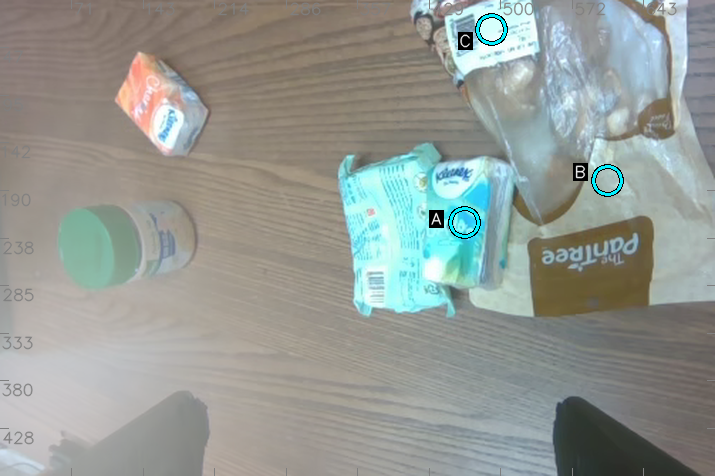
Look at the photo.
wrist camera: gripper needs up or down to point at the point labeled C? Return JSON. {"estimate": "up"}
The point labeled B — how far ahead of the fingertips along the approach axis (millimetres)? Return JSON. {"estimate_mm": 181}
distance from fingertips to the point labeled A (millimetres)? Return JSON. {"estimate_mm": 181}
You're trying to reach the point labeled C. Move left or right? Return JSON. {"estimate": "right"}
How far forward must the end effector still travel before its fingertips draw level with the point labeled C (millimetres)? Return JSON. {"estimate_mm": 215}
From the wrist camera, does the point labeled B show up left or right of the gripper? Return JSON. {"estimate": "right"}
